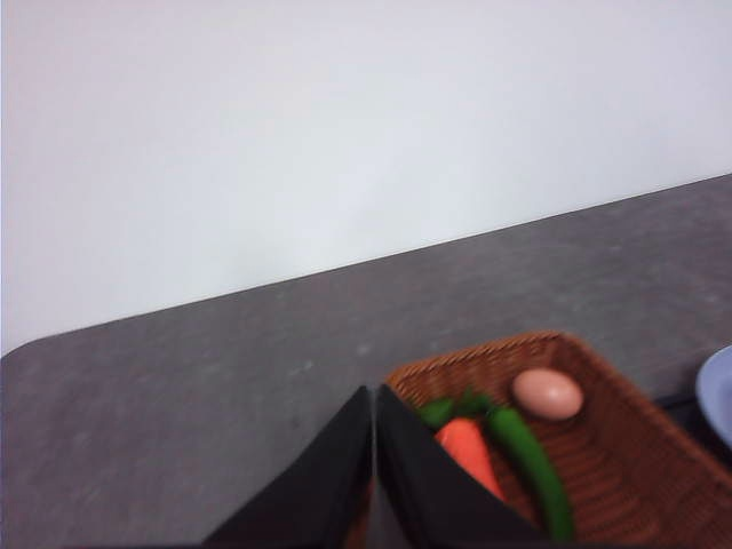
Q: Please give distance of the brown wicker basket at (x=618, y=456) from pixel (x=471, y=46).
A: 530 mm
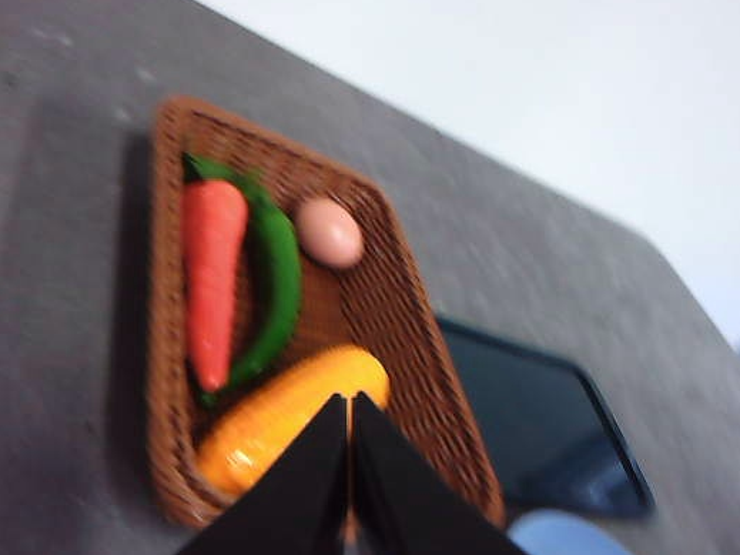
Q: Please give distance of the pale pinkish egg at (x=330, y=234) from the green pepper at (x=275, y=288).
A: 87 mm
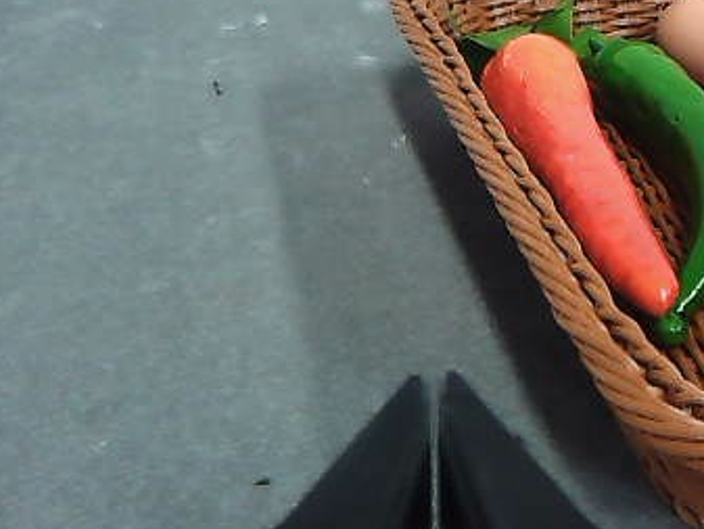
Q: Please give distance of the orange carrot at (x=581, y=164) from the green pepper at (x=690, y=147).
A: 46 mm
